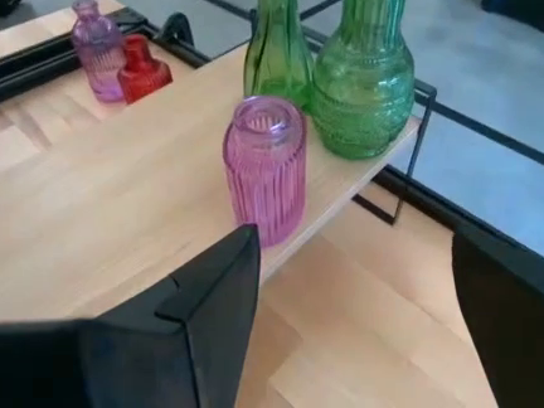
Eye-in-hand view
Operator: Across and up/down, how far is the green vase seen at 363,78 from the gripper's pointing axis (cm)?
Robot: 2.1 cm right and 2.4 cm up
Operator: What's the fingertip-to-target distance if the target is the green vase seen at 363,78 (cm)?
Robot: 17.0 cm
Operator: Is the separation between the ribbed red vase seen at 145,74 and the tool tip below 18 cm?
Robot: nope
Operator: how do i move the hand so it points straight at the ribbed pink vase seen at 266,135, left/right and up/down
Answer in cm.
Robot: 3.5 cm left and 0.1 cm up
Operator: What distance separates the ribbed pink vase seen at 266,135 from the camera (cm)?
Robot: 21.4 cm
